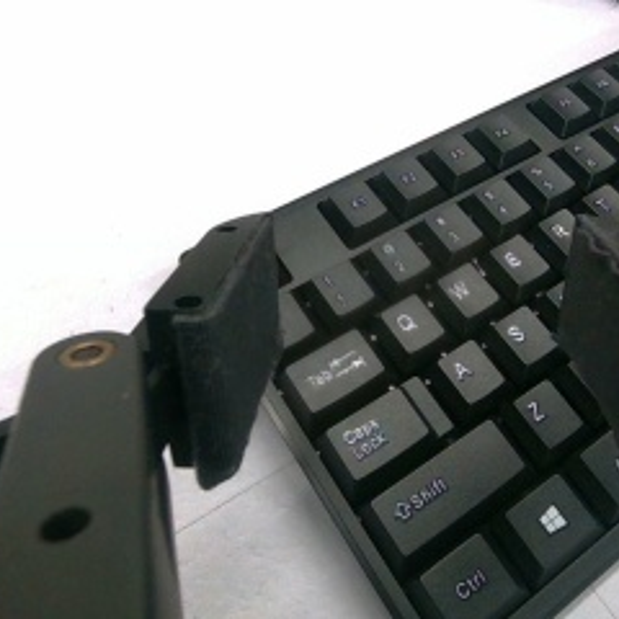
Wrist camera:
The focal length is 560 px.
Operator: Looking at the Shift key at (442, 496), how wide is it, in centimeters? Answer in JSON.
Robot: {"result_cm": 1.5}
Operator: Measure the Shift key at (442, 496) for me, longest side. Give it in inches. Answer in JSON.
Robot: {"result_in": 1.5}
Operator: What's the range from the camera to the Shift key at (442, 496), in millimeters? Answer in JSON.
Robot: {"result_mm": 127}
